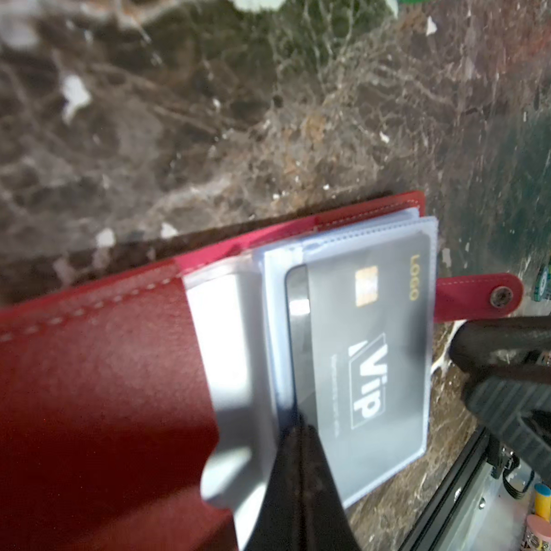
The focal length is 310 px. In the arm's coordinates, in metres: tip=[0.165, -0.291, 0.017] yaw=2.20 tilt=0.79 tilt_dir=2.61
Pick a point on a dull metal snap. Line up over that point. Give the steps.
Dull metal snap: pixel (500, 297)
Going straight down, the gripper lands at: (279, 432)
Gap right in the picture ~ 0.111 m
Gap up in the picture ~ 0.027 m
Picture right, in the arm's axes = (cos(yaw), sin(yaw)) = (cos(2.20), sin(2.20)) = (-0.589, 0.808)
Picture up, in the arm's axes = (-sin(yaw), cos(yaw)) = (-0.808, -0.589)
Move = gap right * picture right + gap up * picture up = 0.111 * (-0.589, 0.808) + 0.027 * (-0.808, -0.589) = (-0.087, 0.074) m
New position = tip + move = (0.165, -0.291) + (-0.087, 0.074) = (0.078, -0.217) m
Length of the move = sqrt((-0.087)**2 + 0.074**2) = 0.114 m
Lined up already (within 0.02 m)? 0.114 >= 0.02, so no
